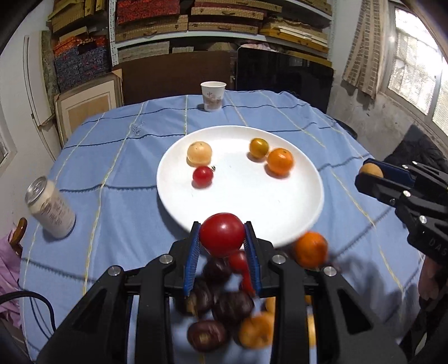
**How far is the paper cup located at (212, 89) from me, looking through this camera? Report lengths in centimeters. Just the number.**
42.3

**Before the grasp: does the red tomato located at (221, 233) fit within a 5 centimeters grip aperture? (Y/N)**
Y.

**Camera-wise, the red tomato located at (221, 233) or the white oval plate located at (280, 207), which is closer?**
red tomato

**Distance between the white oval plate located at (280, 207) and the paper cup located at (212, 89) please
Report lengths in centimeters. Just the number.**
36.6

